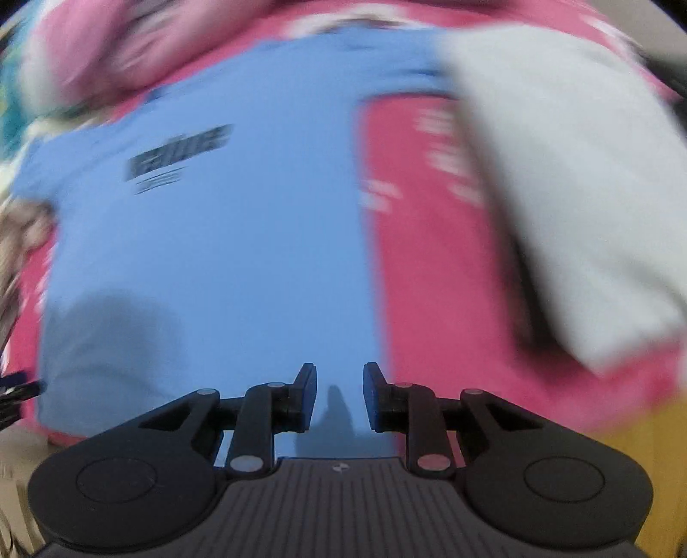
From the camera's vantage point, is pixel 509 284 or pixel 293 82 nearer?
pixel 509 284

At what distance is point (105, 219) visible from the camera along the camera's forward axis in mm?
315

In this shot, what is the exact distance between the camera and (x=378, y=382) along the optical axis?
0.338 feet

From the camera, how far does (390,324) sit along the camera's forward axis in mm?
210

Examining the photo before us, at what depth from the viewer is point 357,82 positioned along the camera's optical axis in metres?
0.291

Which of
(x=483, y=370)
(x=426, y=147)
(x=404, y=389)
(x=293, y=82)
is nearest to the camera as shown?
(x=404, y=389)

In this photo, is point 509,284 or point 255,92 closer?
point 509,284

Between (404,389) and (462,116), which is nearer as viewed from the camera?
(404,389)

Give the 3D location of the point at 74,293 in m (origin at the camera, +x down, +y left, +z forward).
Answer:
(0.003, 0.328, 0.291)

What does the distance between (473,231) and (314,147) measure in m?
0.157

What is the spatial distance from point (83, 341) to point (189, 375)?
16.7cm

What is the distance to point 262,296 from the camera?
0.235m

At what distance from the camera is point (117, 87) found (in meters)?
0.456

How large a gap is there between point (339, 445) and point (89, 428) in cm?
27.1

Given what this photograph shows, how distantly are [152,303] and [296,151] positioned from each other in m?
0.192

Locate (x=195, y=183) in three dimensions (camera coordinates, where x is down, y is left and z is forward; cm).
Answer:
(-10.9, 15.0, 29.0)

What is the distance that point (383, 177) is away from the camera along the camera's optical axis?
0.805 ft

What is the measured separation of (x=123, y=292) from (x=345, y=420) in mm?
249

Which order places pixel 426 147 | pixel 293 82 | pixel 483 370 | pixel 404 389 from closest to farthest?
1. pixel 404 389
2. pixel 483 370
3. pixel 426 147
4. pixel 293 82

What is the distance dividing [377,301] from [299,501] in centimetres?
17.4

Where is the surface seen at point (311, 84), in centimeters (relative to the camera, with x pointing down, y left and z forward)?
(-23.1, 3.4, 30.4)

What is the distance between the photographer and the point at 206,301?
24.4cm

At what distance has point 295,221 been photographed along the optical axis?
0.248 metres
